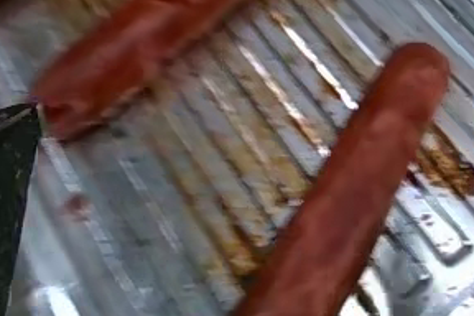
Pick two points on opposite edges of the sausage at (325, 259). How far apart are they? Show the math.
Actual size ≈ 1.8 cm
Endpoints: (276, 233), (359, 277)
Size in the image = sqrt((359 - 276)^2 + (277 - 233)^2) = 94 px
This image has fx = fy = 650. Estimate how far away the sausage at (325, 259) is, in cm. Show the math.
Distance = focal length * actual size / size in the image = 650 * 1.8 / 94 = 12.4 cm
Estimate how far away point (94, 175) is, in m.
0.137
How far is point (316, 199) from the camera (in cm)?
13.1
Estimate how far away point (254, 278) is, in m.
0.127
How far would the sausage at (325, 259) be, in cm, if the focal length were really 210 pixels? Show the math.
Distance = focal length * actual size / size in the image = 210 * 1.8 / 94 = 4.0 cm
